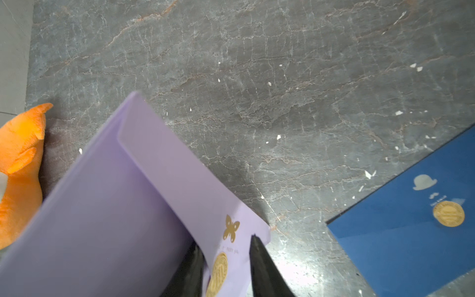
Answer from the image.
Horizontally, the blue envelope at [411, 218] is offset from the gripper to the right.
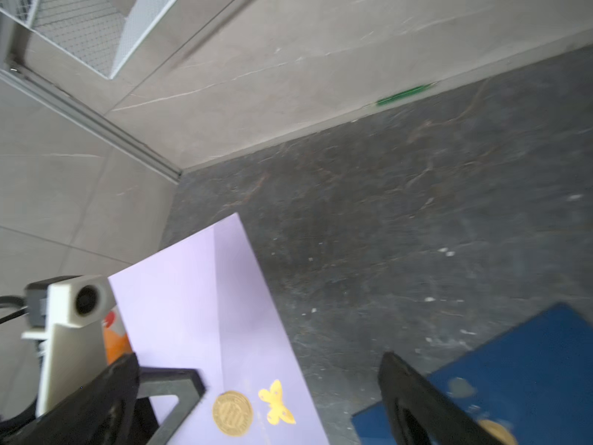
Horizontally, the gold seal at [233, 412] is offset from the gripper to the left.
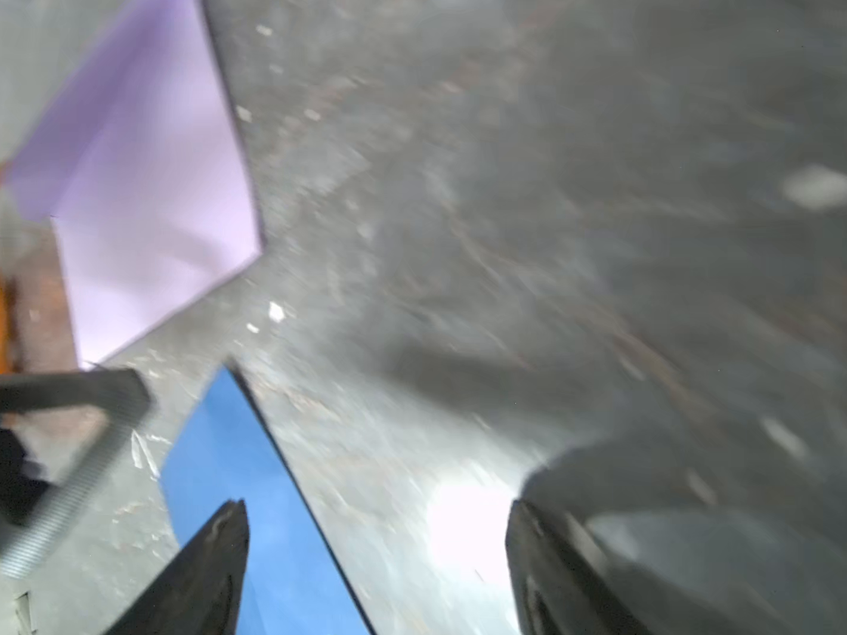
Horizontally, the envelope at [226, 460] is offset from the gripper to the left.
